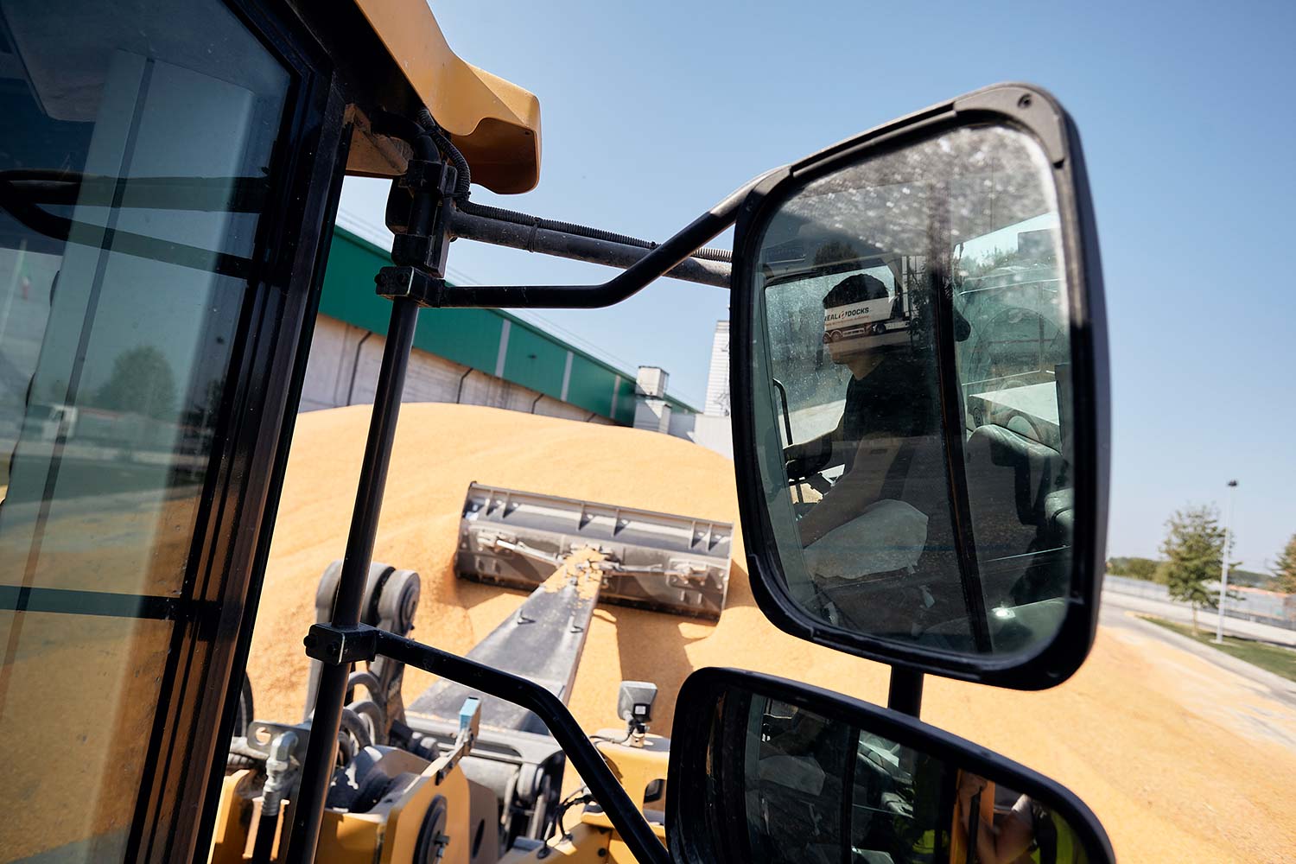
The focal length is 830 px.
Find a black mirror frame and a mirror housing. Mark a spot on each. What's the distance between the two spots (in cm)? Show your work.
Black mirror frame: pixel (1083, 354), depth ≈ 49.8 cm
Mirror housing: pixel (948, 390), depth ≈ 64.3 cm
Difference in the image plane ≈ 3.2 cm
Depth difference = 64.3 - 49.8 = 14.5 cm
Straight-line distance = √(difference in the image plane² + depth difference²) = √(3.2² + 14.5²) = 14.8 cm
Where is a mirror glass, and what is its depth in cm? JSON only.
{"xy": [919, 394], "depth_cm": 65.4}
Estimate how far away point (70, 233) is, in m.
0.58
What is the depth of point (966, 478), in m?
0.64
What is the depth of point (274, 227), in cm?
75.0
